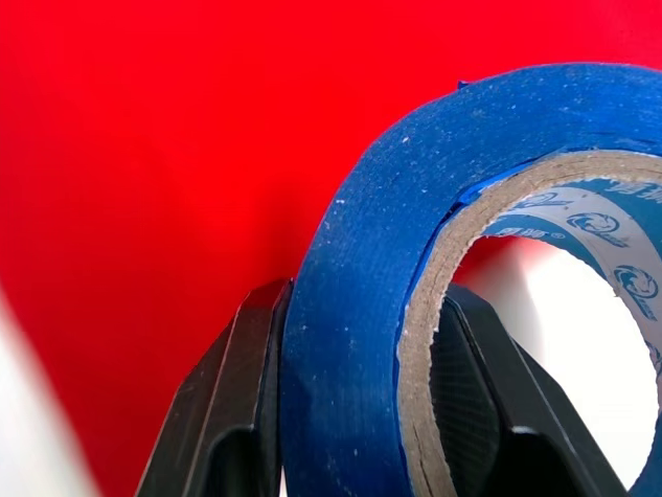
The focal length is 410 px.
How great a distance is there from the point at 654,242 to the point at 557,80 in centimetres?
4.3

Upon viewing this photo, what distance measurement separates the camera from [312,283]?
0.071m

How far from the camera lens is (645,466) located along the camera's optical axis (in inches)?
3.72

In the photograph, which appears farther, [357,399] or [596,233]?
[596,233]

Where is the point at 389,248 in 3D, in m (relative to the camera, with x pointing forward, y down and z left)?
(0.068, 0.000, -0.010)

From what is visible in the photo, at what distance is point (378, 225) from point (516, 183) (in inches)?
1.00

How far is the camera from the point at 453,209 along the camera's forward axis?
69mm

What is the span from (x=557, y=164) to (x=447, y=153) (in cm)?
2.0

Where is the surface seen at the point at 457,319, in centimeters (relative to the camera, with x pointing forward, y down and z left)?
(7.5, 1.3, -2.3)

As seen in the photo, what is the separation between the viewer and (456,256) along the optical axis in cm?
6.9

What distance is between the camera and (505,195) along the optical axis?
7.0 cm

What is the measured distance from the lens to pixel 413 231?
68mm

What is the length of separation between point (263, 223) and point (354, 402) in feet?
0.257

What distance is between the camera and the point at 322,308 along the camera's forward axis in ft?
0.224

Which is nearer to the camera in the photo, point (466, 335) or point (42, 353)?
point (466, 335)

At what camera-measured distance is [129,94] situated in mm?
133

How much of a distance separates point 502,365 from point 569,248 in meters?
0.059

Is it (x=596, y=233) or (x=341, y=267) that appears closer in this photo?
(x=341, y=267)

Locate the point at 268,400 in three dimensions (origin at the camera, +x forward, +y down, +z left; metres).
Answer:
(0.062, 0.023, 0.009)

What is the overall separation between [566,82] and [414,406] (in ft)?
0.207

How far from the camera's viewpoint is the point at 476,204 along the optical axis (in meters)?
0.070
